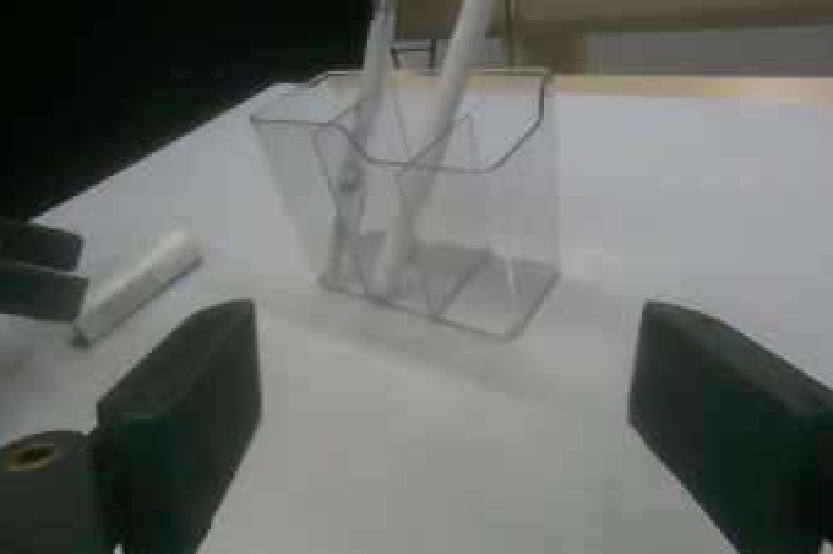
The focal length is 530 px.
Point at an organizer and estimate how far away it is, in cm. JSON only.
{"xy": [425, 212], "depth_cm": 22.0}
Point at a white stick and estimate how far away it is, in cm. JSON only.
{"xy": [395, 251], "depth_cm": 24.9}
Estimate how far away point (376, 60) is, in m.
0.253
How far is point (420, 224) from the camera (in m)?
0.227
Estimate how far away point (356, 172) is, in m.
0.229
